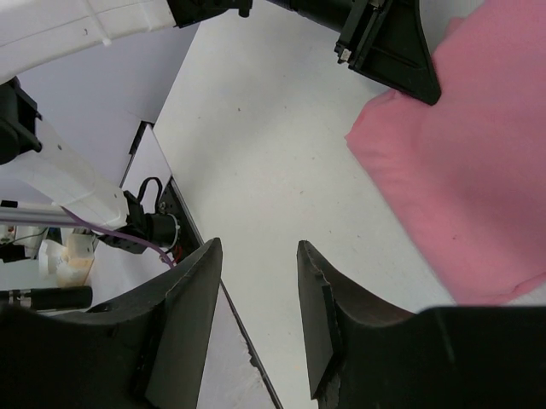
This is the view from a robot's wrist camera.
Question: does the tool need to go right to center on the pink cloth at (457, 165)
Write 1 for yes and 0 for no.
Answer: 1

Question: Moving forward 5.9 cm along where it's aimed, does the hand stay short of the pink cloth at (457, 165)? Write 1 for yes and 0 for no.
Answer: 1

